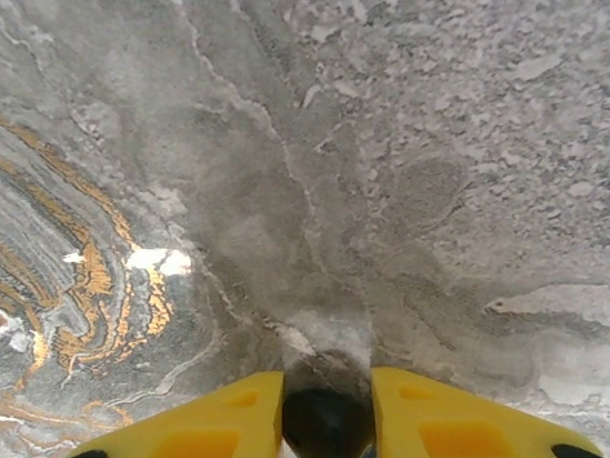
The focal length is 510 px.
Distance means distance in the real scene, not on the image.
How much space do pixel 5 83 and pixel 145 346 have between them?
50mm

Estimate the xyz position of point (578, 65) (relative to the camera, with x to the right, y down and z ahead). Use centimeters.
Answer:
(3.8, -2.2, 6.6)

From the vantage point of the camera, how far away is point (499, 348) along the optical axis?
8.9 centimetres

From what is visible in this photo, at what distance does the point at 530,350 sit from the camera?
0.292ft

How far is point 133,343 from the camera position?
94 millimetres

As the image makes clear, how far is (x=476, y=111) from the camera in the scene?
0.070m

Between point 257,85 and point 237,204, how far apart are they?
1.9 cm

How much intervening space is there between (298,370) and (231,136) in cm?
4.6

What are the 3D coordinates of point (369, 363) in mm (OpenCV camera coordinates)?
(12, 24, 93)

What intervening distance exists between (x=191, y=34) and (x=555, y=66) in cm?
5.0

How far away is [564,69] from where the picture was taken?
67mm

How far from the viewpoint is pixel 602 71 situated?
67 millimetres

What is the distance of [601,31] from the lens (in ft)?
0.211

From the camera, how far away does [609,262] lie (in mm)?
80

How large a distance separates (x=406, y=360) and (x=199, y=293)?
0.128 ft

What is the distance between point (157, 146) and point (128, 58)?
0.043 ft

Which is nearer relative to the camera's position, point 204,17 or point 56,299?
point 204,17

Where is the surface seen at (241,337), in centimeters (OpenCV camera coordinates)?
(-1.1, 1.9, 9.2)

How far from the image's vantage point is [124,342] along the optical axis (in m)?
0.094

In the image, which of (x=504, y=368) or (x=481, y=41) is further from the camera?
(x=504, y=368)

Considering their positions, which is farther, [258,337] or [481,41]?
[258,337]
